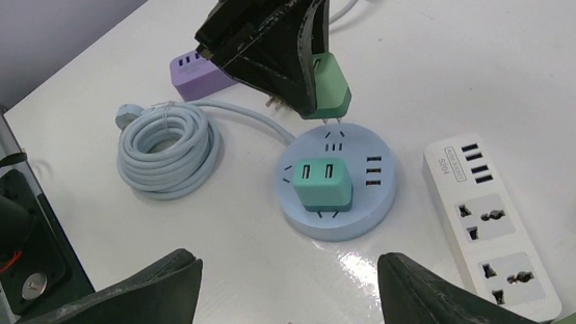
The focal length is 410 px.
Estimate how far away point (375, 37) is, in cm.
45.5
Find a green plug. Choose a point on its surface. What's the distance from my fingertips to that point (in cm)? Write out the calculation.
Where the fingertips would meet: pixel (287, 259), depth ≈ 14.9 cm
Green plug: pixel (329, 86), depth ≈ 29.4 cm
Forward = object depth - fingertip depth = 29.4 - 14.9 = 14.5 cm
Right of the fingertips ≈ 2.7 cm
Down from the fingertips ≈ -10.7 cm
Straight-line distance = √(forward² + right² + down²) = √(14.5² + 2.7² + (-10.7)²) = 18.2 cm
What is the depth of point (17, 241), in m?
0.438
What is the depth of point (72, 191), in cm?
48.0
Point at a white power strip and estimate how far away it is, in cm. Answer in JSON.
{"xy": [489, 228], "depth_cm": 29.7}
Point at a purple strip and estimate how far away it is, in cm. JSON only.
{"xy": [194, 72], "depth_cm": 46.7}
